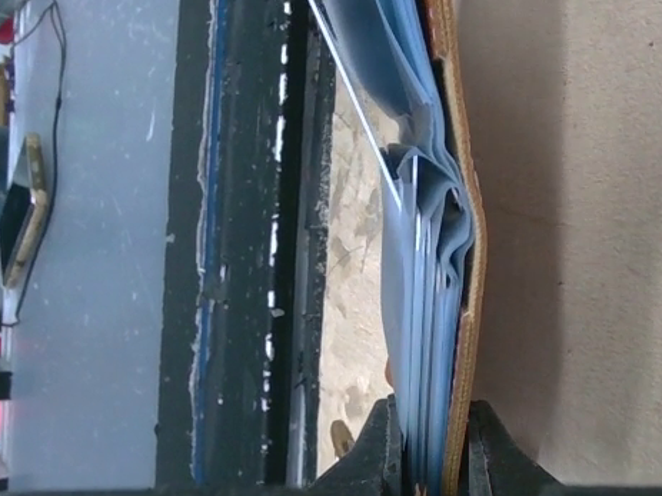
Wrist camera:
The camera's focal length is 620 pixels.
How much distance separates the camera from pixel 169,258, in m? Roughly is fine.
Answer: Close to 0.36 m.
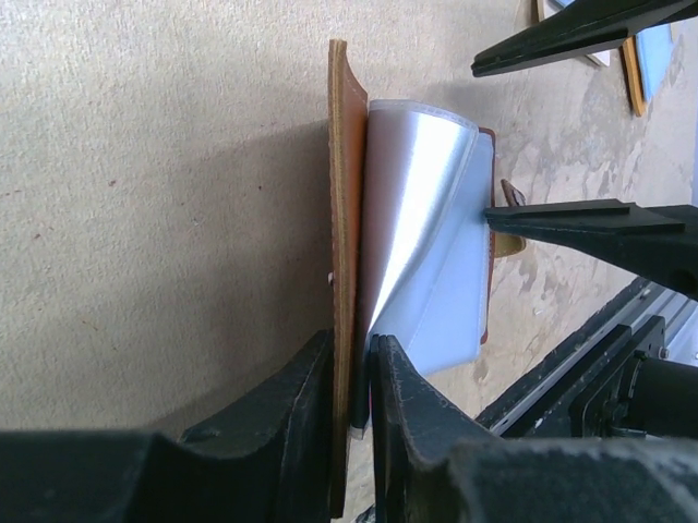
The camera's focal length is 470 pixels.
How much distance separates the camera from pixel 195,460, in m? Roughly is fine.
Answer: Close to 0.04 m.
